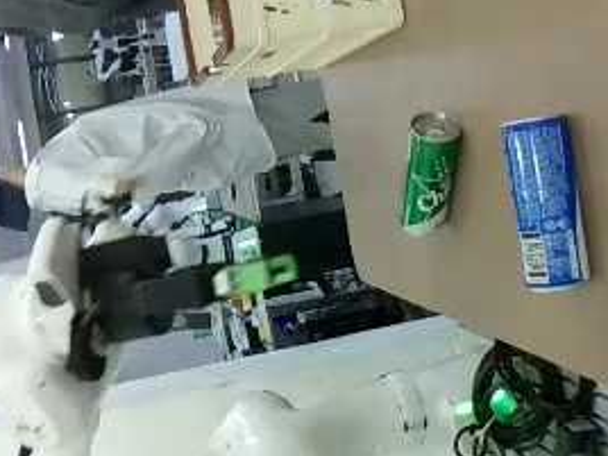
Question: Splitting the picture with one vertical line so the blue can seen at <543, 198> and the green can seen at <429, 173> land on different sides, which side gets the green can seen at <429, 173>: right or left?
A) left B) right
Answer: A

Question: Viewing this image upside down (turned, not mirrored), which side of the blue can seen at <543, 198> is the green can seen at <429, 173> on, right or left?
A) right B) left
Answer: A

